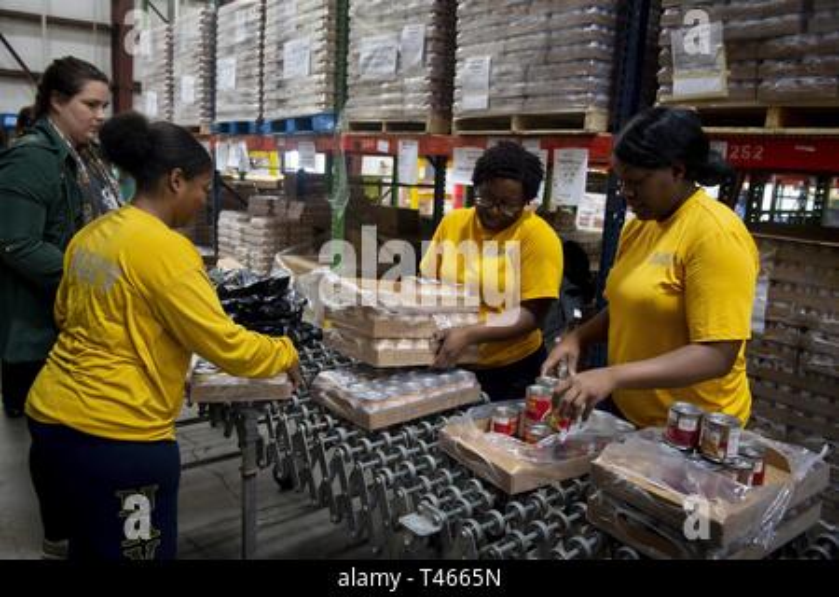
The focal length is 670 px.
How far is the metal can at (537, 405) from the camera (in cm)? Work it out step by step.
Opposite edges: (532, 384), (529, 428)
Actual size ≈ 12.7 cm
Size in the image = √((532 − 529)² + (428 − 384)²) = 44 px
Distance from the camera = focal length × actual size ÷ size in the image = 670 × 12.7 ÷ 44 = 193.4 cm
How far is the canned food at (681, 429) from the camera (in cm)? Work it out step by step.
Opposite edges: (687, 402), (680, 449)
Actual size ≈ 12.0 cm
Size in the image = √((687 − 680)² + (449 − 402)²) = 48 px
Distance from the camera = focal length × actual size ÷ size in the image = 670 × 12.0 ÷ 48 = 167.5 cm
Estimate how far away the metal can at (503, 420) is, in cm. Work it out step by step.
Opposite edges: (504, 405), (504, 435)
Actual size ≈ 8.5 cm
Size in the image = 435 − 405 = 30 px
Distance from the camera = focal length × actual size ÷ size in the image = 670 × 8.5 ÷ 30 = 189.8 cm
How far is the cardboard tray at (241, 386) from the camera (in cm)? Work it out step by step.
Opposite edges: (188, 388), (293, 388)
Actual size ≈ 36.4 cm
Size in the image = 293 − 188 = 105 px
Distance from the camera = focal length × actual size ÷ size in the image = 670 × 36.4 ÷ 105 = 232.3 cm
